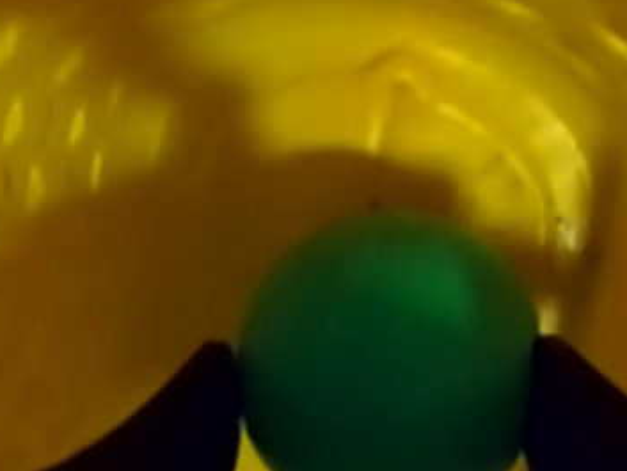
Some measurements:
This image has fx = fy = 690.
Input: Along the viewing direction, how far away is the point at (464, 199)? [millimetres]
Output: Roughly 178 millimetres.
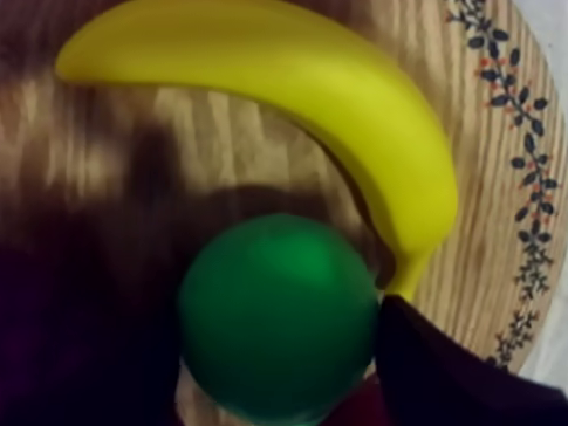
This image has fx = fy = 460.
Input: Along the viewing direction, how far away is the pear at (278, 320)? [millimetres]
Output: Roughly 118 millimetres.
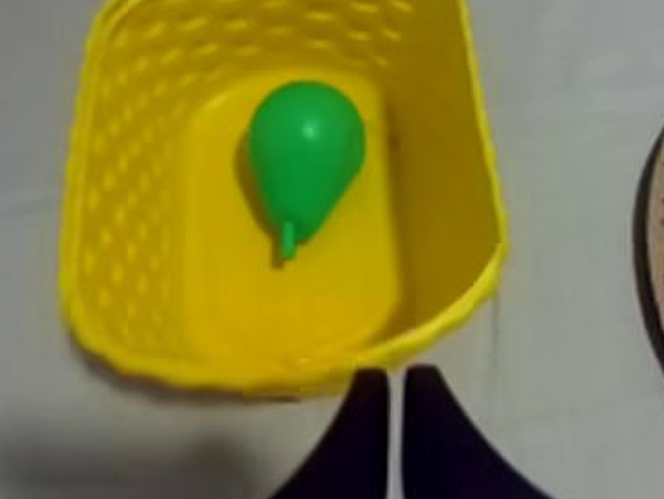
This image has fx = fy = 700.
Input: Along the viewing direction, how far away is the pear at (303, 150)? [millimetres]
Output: Roughly 358 millimetres.
